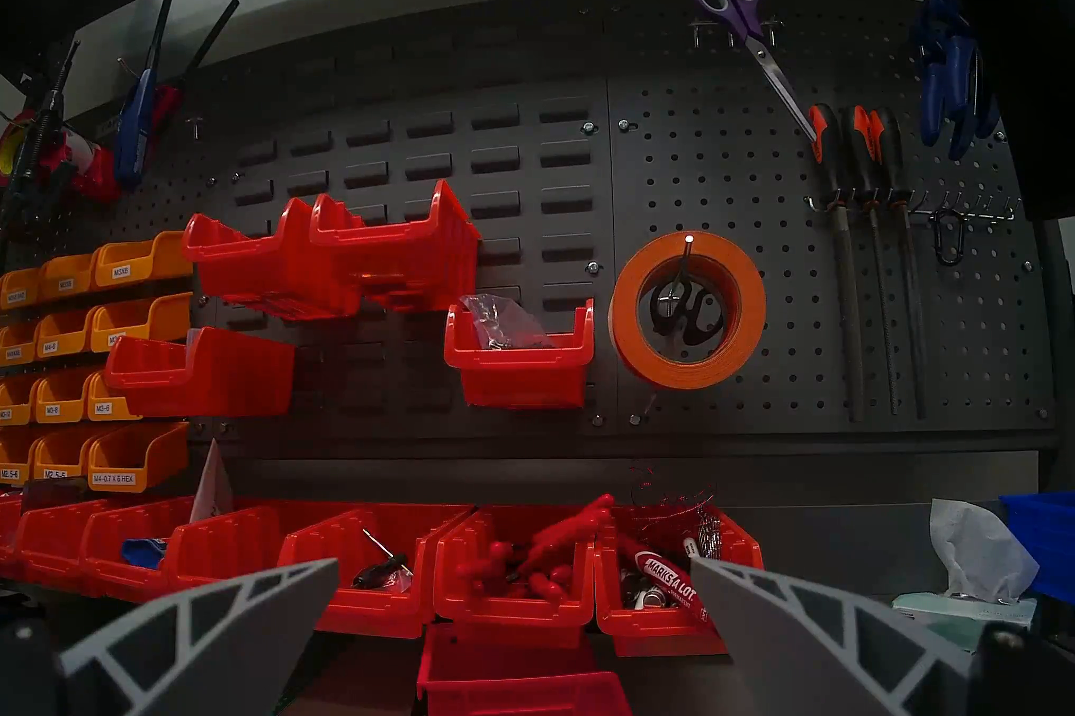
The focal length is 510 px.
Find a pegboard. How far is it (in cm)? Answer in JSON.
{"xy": [499, 98], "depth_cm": 52.5}
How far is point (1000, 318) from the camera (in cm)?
43.6
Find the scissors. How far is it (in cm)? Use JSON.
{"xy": [738, 10], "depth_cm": 40.2}
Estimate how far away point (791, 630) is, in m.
0.076
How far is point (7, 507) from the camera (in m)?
0.465
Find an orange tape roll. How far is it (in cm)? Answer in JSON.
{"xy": [719, 265], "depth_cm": 37.1}
